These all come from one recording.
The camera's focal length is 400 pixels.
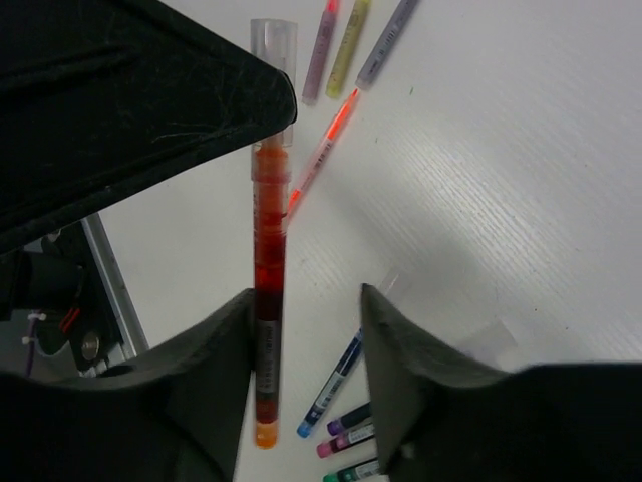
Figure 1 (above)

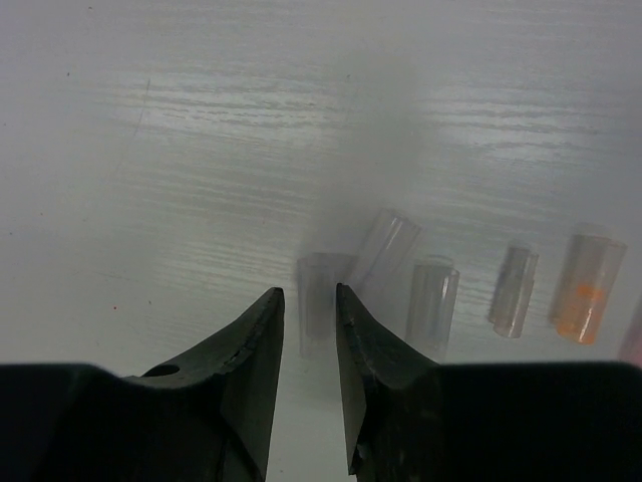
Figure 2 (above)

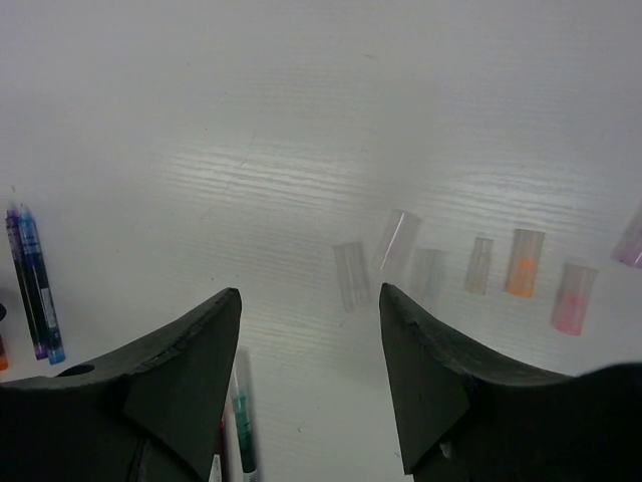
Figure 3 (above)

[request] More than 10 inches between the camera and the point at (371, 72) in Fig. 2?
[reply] no
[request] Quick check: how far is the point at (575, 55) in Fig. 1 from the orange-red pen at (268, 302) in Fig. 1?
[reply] They're about 9.8 inches apart.
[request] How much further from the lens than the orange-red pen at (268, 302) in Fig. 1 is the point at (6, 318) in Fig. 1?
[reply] About 10.5 inches.
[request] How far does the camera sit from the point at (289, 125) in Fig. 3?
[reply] Close to 9.9 inches.
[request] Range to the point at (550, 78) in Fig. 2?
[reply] About 5.1 inches.
